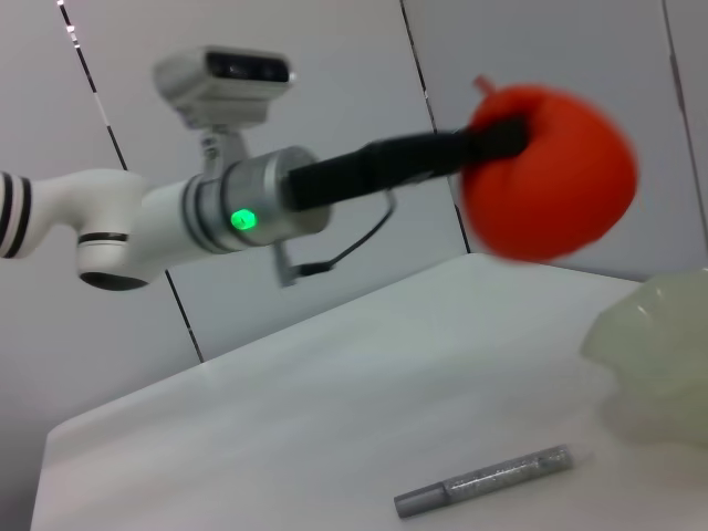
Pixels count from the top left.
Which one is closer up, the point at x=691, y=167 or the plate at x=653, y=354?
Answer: The plate at x=653, y=354
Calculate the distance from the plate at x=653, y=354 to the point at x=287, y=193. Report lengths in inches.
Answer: 10.4in
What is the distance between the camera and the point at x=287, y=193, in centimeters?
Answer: 41.0cm
